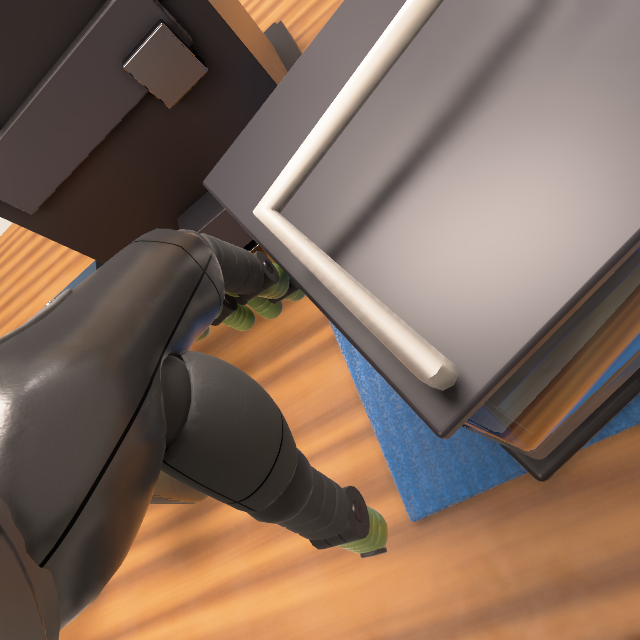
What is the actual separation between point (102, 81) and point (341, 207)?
306 millimetres

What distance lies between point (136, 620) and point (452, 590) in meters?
0.37

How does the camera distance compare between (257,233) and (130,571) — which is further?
(130,571)

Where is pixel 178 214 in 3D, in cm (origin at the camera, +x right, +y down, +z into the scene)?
(-16.8, -12.5, 51.1)

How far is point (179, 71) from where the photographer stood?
36.9 centimetres

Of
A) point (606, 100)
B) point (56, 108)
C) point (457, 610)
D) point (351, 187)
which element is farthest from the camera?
point (56, 108)

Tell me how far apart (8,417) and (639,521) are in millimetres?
356

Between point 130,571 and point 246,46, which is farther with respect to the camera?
point 130,571

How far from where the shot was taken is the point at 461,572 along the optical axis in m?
0.33

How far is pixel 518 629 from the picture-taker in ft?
0.98

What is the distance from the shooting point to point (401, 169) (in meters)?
0.17

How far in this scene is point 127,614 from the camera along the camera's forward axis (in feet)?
1.61

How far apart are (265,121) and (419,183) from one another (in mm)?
111

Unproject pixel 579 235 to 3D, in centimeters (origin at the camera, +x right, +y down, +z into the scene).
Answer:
(7.7, -2.5, 12.8)

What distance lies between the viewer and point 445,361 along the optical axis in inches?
4.94

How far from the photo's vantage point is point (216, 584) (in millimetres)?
441

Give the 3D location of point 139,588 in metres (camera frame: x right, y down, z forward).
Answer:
(-0.207, 0.308, 0.495)

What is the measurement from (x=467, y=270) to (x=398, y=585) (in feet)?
1.02

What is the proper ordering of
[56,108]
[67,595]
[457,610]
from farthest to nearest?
[56,108] > [457,610] > [67,595]

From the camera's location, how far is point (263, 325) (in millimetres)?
522

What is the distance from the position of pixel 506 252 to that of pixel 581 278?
0.02 m

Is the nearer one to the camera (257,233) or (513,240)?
(513,240)

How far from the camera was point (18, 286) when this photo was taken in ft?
3.18
